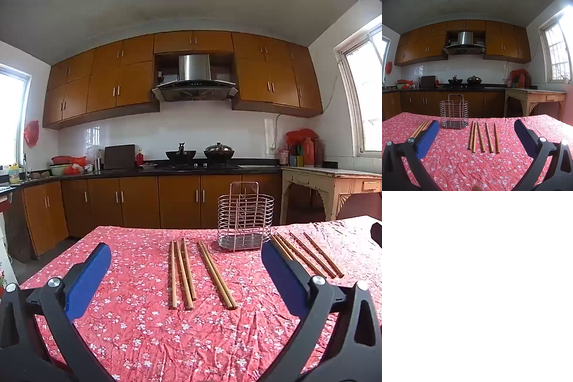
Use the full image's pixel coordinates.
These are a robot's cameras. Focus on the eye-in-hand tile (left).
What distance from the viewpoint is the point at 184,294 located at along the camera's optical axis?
11.21 inches

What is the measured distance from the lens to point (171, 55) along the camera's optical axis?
5.378 ft

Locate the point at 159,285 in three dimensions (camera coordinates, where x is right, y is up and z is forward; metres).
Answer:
(-0.059, -0.181, 0.309)

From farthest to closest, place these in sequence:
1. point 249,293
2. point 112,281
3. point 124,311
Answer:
1. point 112,281
2. point 249,293
3. point 124,311

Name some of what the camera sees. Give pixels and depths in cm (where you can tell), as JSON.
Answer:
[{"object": "cream side table", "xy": [334, 182], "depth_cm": 78.0}, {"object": "red floral cloth", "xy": [143, 323], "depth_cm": 20.9}, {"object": "wire utensil holder", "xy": [245, 216]}]

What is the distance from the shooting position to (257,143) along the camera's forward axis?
82.26 inches

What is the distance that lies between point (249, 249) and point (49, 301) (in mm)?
466

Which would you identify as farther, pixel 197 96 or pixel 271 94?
pixel 197 96

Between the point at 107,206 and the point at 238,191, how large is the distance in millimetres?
1281

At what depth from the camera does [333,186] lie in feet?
2.60

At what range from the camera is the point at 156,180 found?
1.62 m

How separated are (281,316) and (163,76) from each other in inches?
97.40

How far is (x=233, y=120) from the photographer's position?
205.8 cm

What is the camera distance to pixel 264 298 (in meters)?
0.25

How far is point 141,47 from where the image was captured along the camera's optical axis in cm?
156.8

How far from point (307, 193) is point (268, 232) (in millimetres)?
1399

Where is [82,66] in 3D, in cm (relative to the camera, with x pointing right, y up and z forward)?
(-138.3, 160.4, 160.2)

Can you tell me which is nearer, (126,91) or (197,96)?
(126,91)
